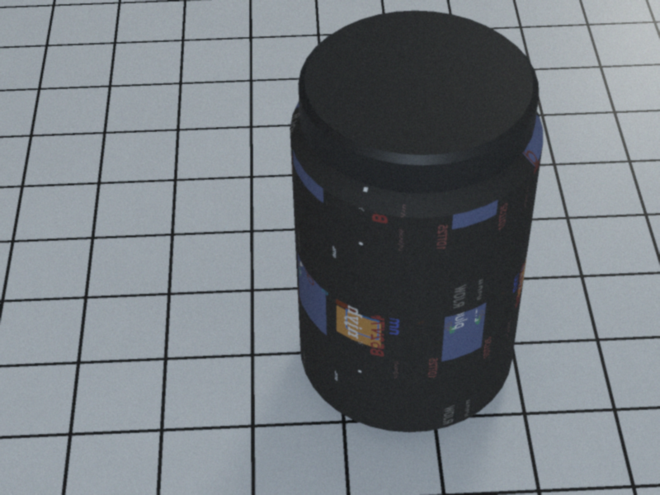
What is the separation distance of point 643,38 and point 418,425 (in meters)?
0.262

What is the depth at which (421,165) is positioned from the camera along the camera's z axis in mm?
365

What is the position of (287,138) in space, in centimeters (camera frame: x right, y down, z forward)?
(-1.9, -4.9, 57.1)

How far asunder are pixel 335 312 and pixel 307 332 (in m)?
0.031

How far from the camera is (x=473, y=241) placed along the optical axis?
0.388 meters

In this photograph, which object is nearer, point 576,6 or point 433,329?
point 433,329

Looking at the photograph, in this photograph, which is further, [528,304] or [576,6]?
[576,6]

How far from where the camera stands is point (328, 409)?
0.468 metres

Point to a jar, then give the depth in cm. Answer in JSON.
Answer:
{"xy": [412, 215], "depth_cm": 37.5}

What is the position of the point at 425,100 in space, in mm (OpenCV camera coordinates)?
(28, -44, 381)

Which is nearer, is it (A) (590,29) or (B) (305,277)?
(B) (305,277)

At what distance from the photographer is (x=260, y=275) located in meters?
0.514

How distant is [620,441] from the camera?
1.497ft

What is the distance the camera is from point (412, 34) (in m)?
0.403

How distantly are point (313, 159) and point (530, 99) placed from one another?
6.7cm

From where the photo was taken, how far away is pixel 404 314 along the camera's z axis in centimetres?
40.7

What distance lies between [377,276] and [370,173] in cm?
4.0

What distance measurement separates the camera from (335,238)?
395 mm
